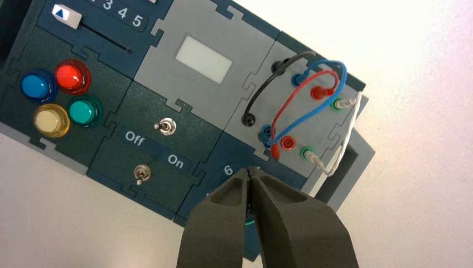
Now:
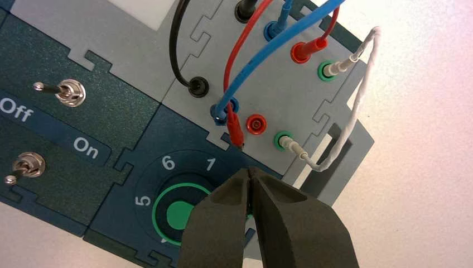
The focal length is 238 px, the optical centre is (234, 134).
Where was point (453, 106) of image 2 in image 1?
[454, 117]
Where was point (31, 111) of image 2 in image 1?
[143, 139]
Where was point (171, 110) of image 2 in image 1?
[230, 135]
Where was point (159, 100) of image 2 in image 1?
[222, 129]
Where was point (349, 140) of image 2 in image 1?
[354, 152]
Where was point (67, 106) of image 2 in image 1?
[165, 135]
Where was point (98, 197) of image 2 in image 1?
[183, 194]
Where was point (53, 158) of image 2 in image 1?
[155, 168]
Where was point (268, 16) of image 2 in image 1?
[294, 69]
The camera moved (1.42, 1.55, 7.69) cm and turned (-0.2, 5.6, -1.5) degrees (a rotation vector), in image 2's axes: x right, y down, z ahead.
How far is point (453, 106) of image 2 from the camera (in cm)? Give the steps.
In image 1: (454, 117)
Lens distortion: small
With the camera's turn undone = (454, 117) rotated by (0.2, -5.6, 1.5) degrees = (415, 123)
Shift in x = 415 - 453 = -38 px
Pixels from centre = 415 - 234 = 181 px
Depth = (focal length × move right - pixels from centre × move ahead) / shift = (238 × 1.42 - 181 × 7.69) / (-38) = (337.96 - 1391.89) / (-38) = -1053.93 / (-38) = 27.7 cm
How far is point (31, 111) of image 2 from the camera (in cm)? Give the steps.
In image 1: (143, 139)
Lens distortion: small
With the camera's turn undone = (143, 139) rotated by (0.2, -5.6, 1.5) degrees = (115, 136)
Shift in x = 115 - 31 = 84 px
Pixels from centre = 115 - 234 = -119 px
Depth = (focal length × move right - pixels from centre × move ahead) / shift = (238 × 1.42 - (-119) × 7.69) / 84 = (337.96 - (-915.11)) / 84 = 1253.07 / 84 = 14.9 cm
